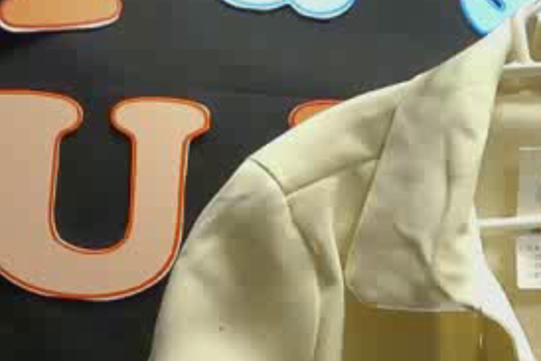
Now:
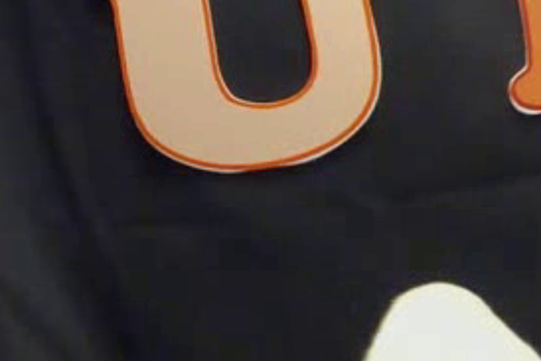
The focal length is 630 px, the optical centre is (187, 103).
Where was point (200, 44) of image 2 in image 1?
[43, 191]
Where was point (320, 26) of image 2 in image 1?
[140, 200]
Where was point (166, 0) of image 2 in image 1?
[25, 149]
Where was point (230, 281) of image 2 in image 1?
out of view
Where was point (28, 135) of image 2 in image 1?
out of view
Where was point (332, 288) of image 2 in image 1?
out of view
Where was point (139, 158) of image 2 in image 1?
out of view
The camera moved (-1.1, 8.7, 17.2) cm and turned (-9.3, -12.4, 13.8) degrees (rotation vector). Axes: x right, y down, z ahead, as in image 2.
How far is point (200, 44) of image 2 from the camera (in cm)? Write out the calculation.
In image 1: (43, 191)
Lens distortion: too large to triangulate
Depth ≈ 69.3 cm
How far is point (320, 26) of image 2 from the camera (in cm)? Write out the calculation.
In image 1: (140, 200)
Lens distortion: too large to triangulate
Depth ≈ 66.0 cm
